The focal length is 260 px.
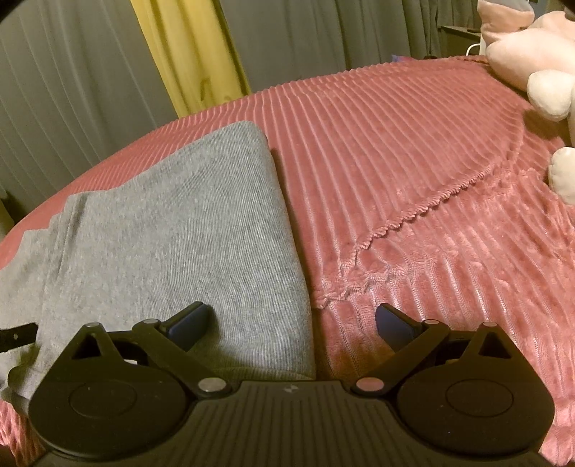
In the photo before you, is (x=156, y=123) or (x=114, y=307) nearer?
(x=114, y=307)

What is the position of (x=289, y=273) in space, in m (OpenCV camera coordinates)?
(-0.001, 0.018, 0.147)

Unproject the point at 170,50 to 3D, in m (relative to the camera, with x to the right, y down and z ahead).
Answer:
(-0.465, -0.735, 0.753)

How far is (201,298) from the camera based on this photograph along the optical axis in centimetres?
14.3

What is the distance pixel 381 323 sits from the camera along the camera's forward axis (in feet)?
0.386

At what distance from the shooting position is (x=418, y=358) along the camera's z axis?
65mm

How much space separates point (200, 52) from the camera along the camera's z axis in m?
0.826

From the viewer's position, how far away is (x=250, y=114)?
0.357 m

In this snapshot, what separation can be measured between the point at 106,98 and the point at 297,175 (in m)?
1.116

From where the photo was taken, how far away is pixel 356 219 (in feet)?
0.615

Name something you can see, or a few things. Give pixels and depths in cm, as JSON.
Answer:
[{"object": "scalloped hem", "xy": [431, 201], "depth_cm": 18.3}, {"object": "ribbed pink bedspread", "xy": [413, 172], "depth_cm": 20.8}, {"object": "yellow curtain", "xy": [187, 54], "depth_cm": 78.9}]

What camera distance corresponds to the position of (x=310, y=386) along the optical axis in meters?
0.056

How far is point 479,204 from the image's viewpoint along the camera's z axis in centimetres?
17.6

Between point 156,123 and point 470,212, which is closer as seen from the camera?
point 470,212

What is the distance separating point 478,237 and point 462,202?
0.124ft

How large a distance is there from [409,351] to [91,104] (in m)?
1.316

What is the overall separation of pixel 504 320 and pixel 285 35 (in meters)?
1.147

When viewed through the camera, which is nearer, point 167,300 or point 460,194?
point 167,300
